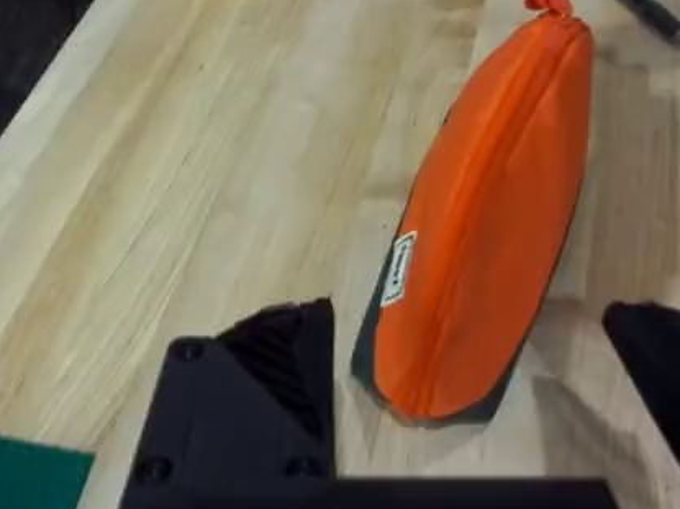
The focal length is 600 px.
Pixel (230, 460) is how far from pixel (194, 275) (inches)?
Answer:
9.3 in
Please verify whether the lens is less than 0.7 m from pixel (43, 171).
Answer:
yep
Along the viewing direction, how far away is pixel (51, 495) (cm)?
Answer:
29.6 cm
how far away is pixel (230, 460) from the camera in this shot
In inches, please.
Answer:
5.2 in
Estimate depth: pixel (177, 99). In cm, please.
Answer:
43.3 cm
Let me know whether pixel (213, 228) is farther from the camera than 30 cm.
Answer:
yep
